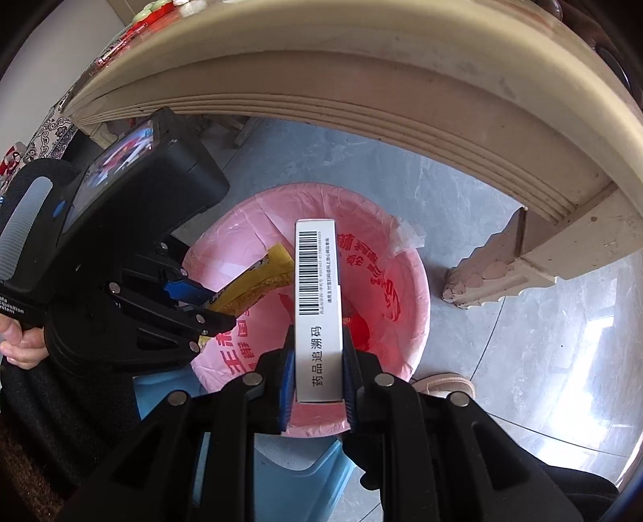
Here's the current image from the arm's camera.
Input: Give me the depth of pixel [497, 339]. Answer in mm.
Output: 401 mm
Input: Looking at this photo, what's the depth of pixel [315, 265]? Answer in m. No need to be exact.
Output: 0.11 m
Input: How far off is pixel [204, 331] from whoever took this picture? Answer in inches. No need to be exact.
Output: 6 in
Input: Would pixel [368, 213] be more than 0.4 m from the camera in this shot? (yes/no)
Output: no
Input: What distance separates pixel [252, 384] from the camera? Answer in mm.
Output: 73 mm
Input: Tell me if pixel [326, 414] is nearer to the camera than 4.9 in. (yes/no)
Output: no
